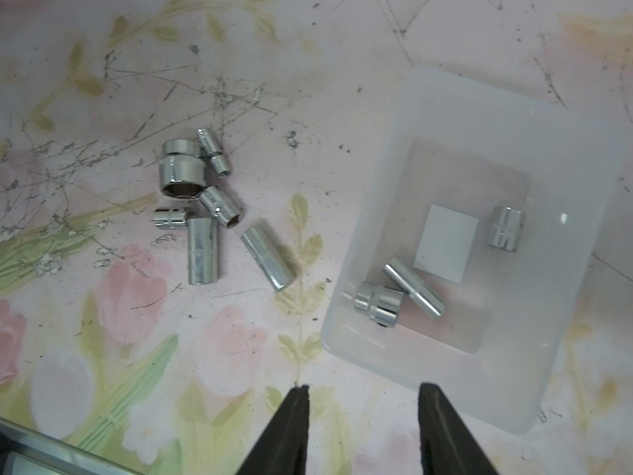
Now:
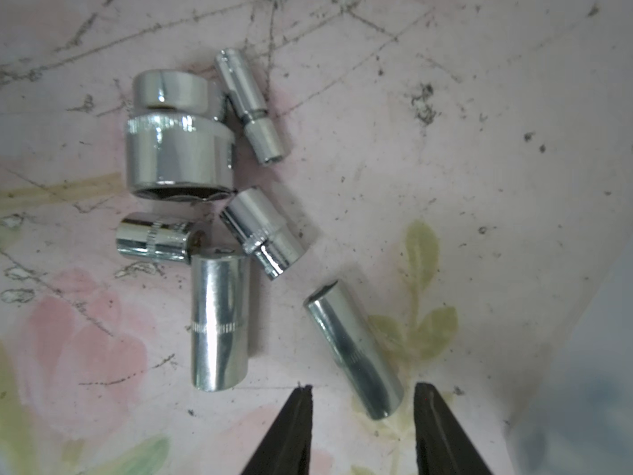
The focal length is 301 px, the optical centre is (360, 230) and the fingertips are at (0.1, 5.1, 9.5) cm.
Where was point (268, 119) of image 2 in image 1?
[221, 155]
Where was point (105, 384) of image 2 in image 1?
[145, 306]
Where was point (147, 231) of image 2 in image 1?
[166, 214]
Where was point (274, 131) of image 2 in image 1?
[224, 160]
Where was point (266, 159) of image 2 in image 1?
[220, 172]
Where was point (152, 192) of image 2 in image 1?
[169, 191]
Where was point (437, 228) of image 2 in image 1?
[305, 195]
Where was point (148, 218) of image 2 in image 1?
[167, 207]
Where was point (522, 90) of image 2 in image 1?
[334, 127]
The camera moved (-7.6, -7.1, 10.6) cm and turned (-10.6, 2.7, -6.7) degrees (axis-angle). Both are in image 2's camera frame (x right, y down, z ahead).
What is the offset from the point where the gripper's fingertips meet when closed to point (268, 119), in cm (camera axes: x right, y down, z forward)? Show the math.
Same point in image 1: (221, 155)
Lens distortion: small
With the camera's turn undone = (221, 155) rotated by (10.6, -2.7, 6.7) degrees = (207, 71)
Disparity in x = 207 − 268 = -61 px
Pixels from centre = 207 − 360 = -153 px
Depth = (focal length × move right − pixels from centre × move ahead) ÷ disparity = (301 × (-7.6) − (-153) × 10.6) ÷ (-61) = (-2287.6 − (-1621.8)) ÷ (-61) = -665.8 ÷ (-61) = 10.9 cm
Right of the camera ≈ -3.3 cm
Down from the camera ≈ -3.8 cm
Offset = (right, down, depth) − fingertips = (-3.3, -3.8, 10.9) − (0.1, 5.1, 9.5) = (-3.4, -8.9, 1.4) cm
Between the fingers? no
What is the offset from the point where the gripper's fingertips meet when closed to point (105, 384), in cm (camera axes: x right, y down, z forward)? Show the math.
Same point in image 1: (145, 306)
Lens distortion: small
With the camera's turn undone = (145, 306) rotated by (10.6, -2.7, 6.7) degrees = (124, 224)
Disparity in y = 224 − 384 = -160 px
Pixels from centre = 224 − 230 = -6 px
Depth = (focal length × move down − pixels from centre × move ahead) ÷ disparity = (301 × (-7.1) − (-6) × 10.6) ÷ (-160) = (-2137.1 − (-63.6)) ÷ (-160) = -2073.5 ÷ (-160) = 13.0 cm
Right of the camera ≈ -11.0 cm
Down from the camera ≈ 6.2 cm
Offset = (right, down, depth) − fingertips = (-11.0, 6.2, 13.0) − (0.1, 5.1, 9.5) = (-11.1, 1.1, 3.5) cm
Between the fingers? no
